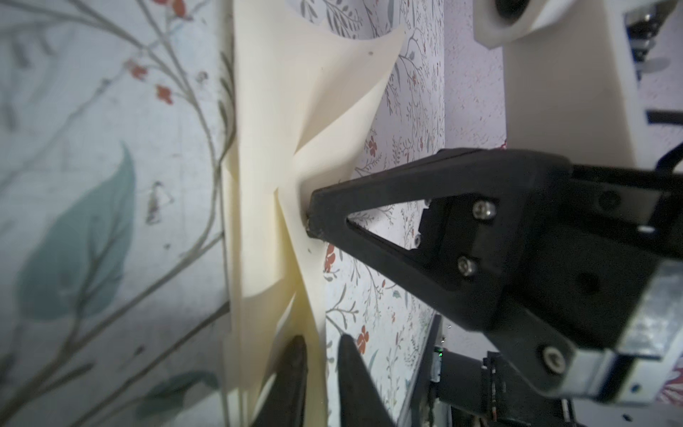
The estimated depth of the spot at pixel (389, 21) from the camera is 20.1 centimeters.
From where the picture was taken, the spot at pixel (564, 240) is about 7.9 centimeters away.
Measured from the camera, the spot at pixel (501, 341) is 8.7 centimeters away.
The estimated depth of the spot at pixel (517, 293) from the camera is 8.9 centimeters.
